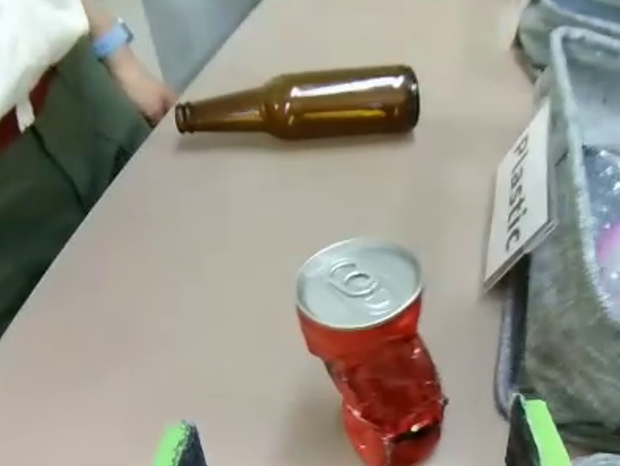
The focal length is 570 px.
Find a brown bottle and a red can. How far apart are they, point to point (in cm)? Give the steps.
Brown bottle: pixel (365, 100), depth: about 42.4 cm
Red can: pixel (357, 286), depth: about 21.8 cm
Gap in the image plane: about 14.7 cm
Depth gap = 42.4 - 21.8 = 20.6 cm
Straight-line distance = sqrt(gap in the image plane^2 + depth gap^2) = sqrt(14.7^2 + 20.6^2) = 25.3 cm
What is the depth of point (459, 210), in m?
0.39
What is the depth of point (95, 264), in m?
0.40
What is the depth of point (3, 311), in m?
0.41
